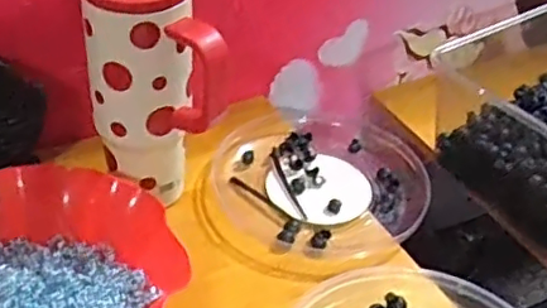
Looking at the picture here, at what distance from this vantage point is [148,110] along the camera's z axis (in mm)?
567

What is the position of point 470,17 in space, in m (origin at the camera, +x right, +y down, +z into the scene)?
(0.247, -0.172, 0.901)

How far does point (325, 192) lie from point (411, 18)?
29.7 cm

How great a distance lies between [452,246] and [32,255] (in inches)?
37.36

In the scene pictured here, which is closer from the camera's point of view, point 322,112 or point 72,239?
point 72,239

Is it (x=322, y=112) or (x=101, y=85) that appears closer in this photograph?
(x=101, y=85)

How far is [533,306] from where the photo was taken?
1.285 m

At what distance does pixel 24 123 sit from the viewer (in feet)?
1.989

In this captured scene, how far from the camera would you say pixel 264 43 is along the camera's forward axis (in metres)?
0.768

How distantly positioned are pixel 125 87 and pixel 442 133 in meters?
0.363

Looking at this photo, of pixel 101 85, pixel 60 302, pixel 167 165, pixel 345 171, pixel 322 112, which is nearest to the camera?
pixel 60 302

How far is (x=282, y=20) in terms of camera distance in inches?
30.14

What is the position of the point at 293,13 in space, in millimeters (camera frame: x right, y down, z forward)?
(22, -153, 769)

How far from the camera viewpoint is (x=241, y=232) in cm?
62.7

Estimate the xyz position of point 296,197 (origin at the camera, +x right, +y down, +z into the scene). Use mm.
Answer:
(21, 41, 667)

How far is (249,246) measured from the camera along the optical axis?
2.015 ft

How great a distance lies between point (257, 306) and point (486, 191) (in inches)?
10.86

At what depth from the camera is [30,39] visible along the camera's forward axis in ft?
2.058

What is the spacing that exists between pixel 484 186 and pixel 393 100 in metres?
0.222

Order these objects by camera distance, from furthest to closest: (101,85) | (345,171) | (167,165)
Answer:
(345,171), (167,165), (101,85)

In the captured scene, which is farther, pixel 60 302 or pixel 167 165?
pixel 167 165

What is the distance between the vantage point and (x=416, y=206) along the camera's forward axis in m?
0.672

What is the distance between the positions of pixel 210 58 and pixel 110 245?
0.586ft
